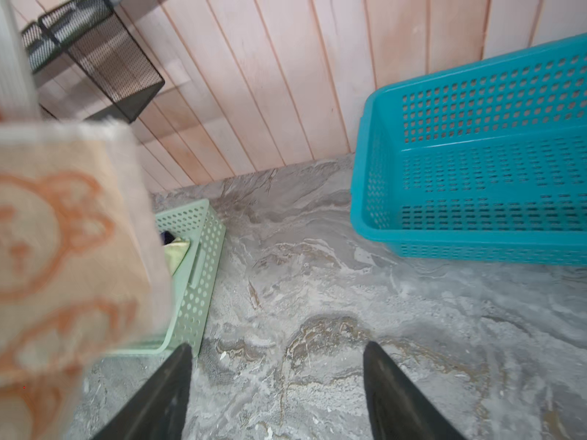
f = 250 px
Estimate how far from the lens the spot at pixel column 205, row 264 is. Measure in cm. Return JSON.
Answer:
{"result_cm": 43.7}
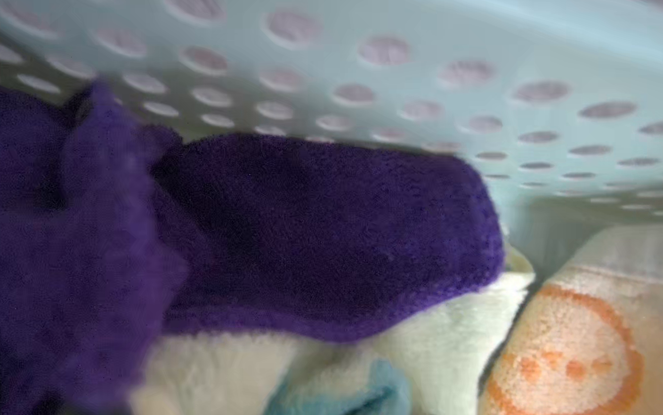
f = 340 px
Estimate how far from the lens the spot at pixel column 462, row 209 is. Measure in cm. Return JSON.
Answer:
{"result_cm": 8.9}
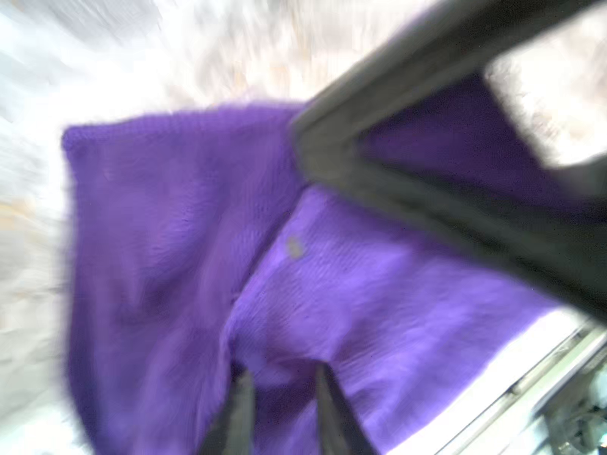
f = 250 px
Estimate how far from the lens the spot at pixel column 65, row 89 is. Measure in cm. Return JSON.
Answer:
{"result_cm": 11.4}
